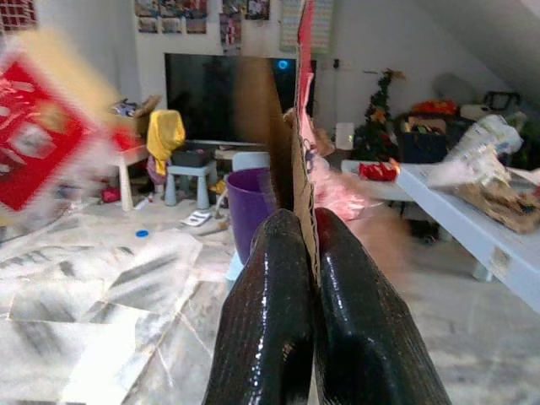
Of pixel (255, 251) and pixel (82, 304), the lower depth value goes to pixel (255, 251).
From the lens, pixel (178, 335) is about 1234 millimetres away.
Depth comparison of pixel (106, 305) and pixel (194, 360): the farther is pixel (106, 305).
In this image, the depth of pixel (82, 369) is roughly 1075 millimetres.
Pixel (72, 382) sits 1031 millimetres from the camera.
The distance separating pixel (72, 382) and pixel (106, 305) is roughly 367 millimetres.
